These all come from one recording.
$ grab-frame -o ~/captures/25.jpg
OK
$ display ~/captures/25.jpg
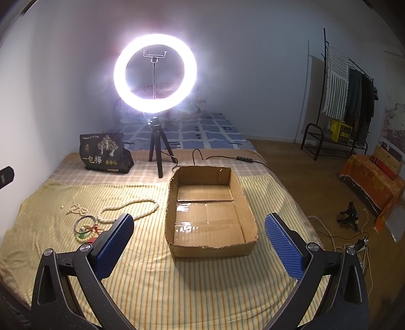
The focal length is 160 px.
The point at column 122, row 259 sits 25 centimeters from the camera.
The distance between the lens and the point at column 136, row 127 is 104 centimeters.
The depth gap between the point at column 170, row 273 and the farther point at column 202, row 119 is 106 centimeters.
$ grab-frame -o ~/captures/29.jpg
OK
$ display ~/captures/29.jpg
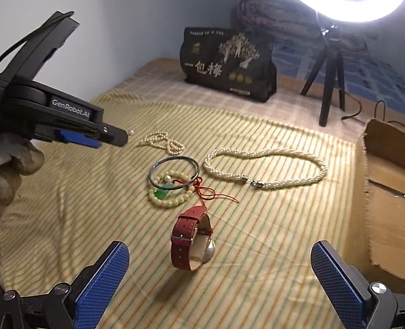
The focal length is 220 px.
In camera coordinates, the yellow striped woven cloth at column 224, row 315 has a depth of 16 centimeters.
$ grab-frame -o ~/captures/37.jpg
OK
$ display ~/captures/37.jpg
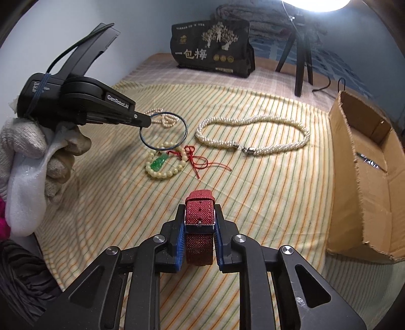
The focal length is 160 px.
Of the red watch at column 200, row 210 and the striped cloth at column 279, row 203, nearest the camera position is the red watch.
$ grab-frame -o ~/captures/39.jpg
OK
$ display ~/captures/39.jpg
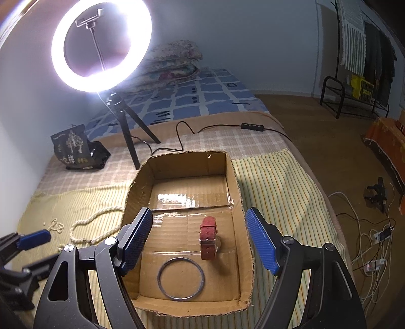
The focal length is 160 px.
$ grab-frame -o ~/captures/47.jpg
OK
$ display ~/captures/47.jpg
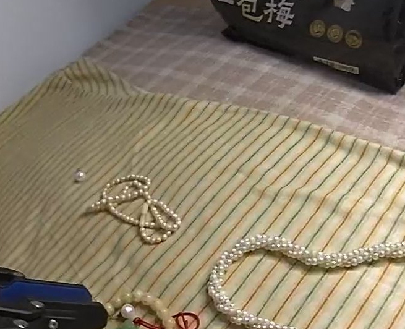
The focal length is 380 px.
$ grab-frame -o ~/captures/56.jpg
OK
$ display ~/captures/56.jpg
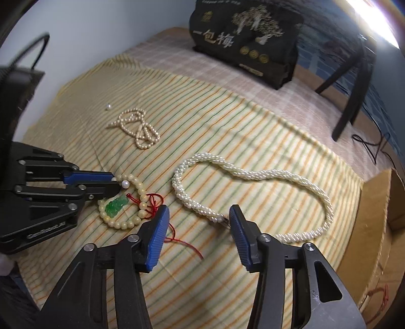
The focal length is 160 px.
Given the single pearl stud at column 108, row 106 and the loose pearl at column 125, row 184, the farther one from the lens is the single pearl stud.
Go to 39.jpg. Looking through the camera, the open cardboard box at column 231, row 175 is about 26 centimeters away.
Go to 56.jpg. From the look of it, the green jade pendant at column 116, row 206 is 14 centimeters from the camera.
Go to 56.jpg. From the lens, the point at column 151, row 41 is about 33 centimeters away.
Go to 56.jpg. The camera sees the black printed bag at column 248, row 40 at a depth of 18 centimeters.
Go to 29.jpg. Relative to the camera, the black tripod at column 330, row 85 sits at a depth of 34 centimeters.
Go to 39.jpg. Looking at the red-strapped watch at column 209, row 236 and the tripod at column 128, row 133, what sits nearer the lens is the red-strapped watch.
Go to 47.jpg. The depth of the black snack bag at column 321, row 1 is 30 centimeters.
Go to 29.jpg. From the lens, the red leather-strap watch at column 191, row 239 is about 17 centimeters away.
